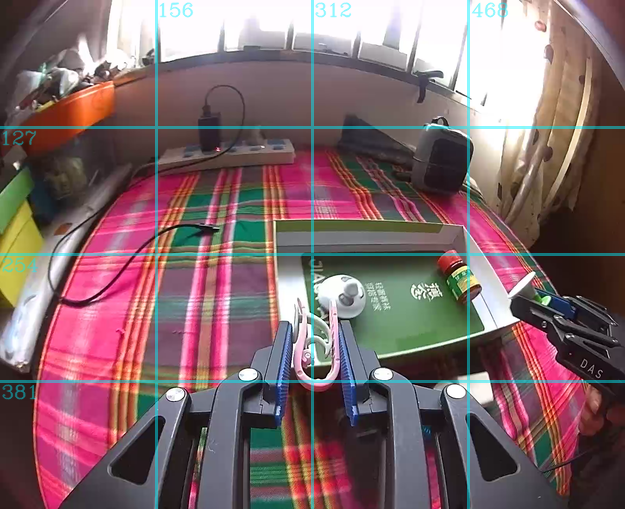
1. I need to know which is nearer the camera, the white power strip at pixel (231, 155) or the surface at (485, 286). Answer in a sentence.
Pretty sure it's the surface at (485, 286).
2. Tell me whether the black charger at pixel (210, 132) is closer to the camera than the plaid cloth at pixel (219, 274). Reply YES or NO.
NO
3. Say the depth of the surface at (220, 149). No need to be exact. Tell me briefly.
About 38 cm.
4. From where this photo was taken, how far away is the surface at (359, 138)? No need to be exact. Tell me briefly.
48 cm, roughly.
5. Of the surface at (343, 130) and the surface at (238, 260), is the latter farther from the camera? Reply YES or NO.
NO
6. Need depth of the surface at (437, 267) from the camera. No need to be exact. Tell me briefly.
Somewhere near 26 cm.
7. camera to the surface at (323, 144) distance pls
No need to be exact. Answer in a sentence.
It's 50 cm away.
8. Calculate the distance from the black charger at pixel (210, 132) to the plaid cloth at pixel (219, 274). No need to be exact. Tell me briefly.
Straight line: 29 cm.
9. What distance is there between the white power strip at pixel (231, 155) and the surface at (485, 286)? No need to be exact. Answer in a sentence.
I get 43 cm.
